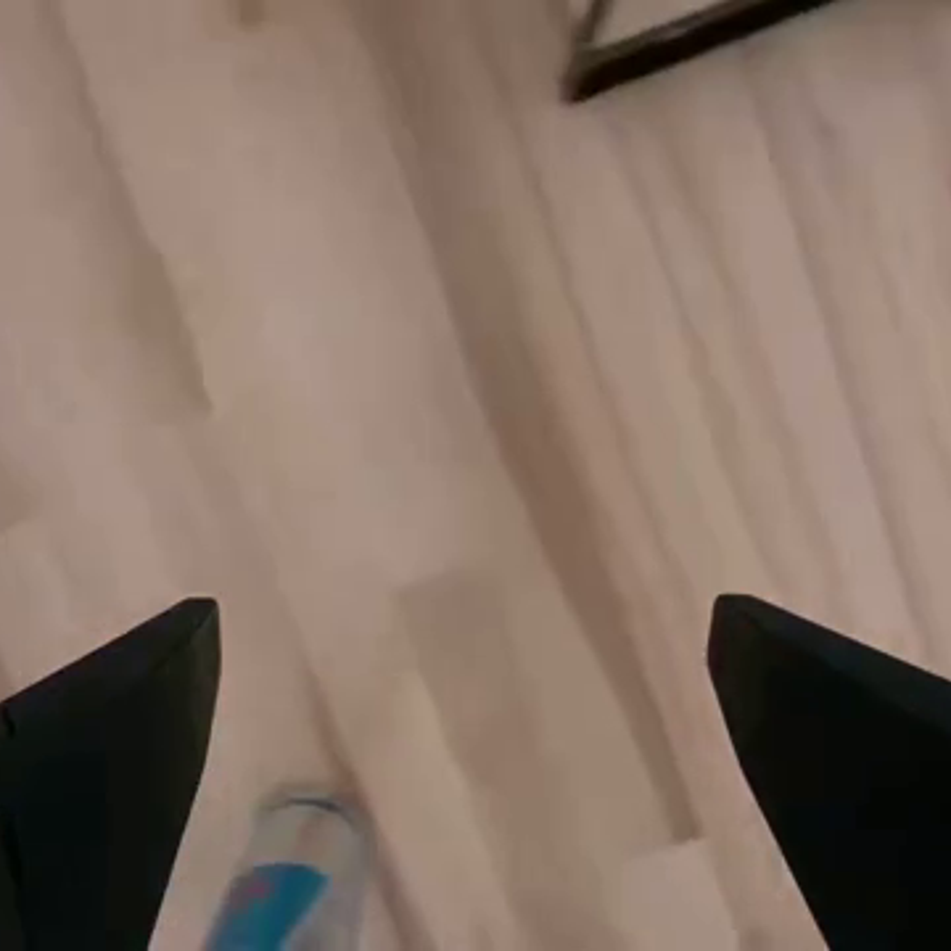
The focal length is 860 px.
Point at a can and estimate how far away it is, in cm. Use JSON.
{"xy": [305, 873], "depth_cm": 32.3}
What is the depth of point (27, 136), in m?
0.37
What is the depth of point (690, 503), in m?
0.37
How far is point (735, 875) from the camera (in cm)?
38.2
